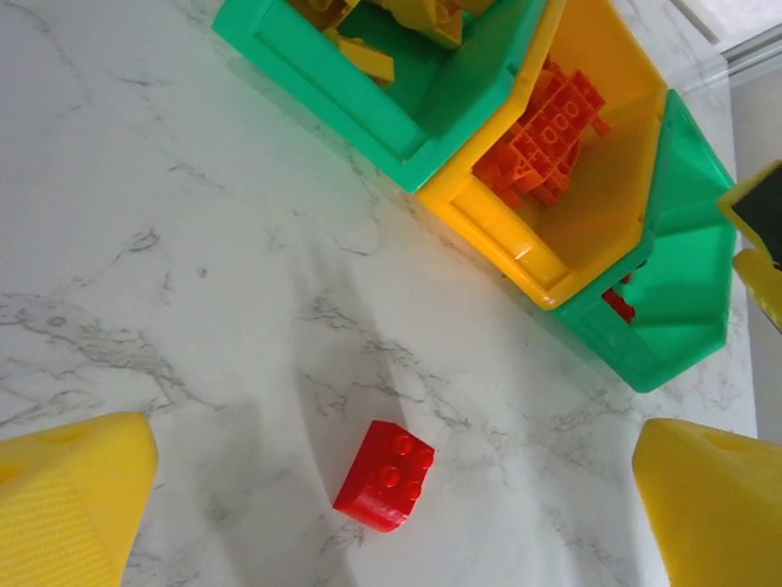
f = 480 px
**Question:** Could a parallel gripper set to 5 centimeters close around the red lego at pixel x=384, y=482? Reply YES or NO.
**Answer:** YES

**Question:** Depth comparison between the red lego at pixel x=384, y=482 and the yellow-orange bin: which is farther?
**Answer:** the yellow-orange bin

